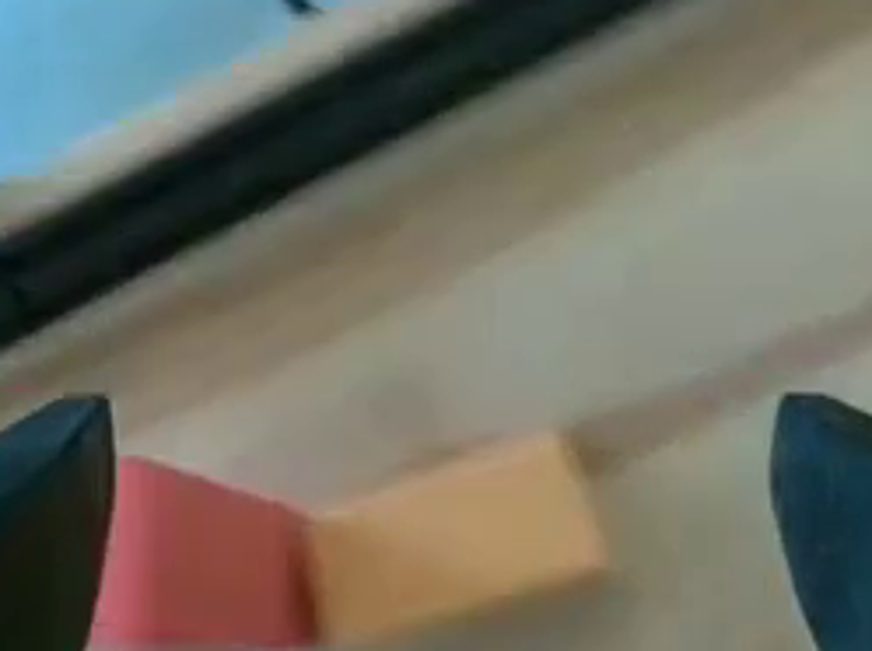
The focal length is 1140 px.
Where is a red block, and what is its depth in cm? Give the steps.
Pixel: (194, 561)
Endpoints: (206, 477), (206, 649)
Span in the image = 649 − 477 = 172 px
Physical span ≈ 2.9 cm
Distance from the camera = focal length × physical span ÷ span in the image = 1140 × 2.9 ÷ 172 = 19.2 cm
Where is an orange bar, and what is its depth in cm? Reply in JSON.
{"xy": [446, 533], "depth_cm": 24.2}
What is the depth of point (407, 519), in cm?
24.4
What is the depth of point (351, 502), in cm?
26.2
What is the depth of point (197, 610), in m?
0.193
